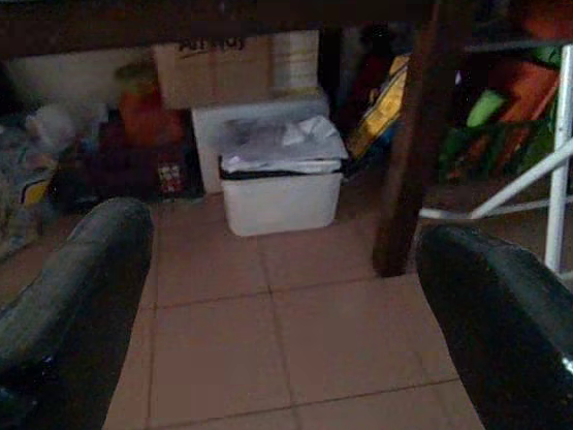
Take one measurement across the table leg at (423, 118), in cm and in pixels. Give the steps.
Real size ≈ 8.1 cm
Edge pixels: (402, 113), (446, 124)
Size in the image = sqrt((446 - 402)^2 + (124 - 113)^2) = 45 px
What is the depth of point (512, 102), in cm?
109.0
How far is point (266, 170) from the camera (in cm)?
100.5
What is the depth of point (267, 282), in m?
1.047
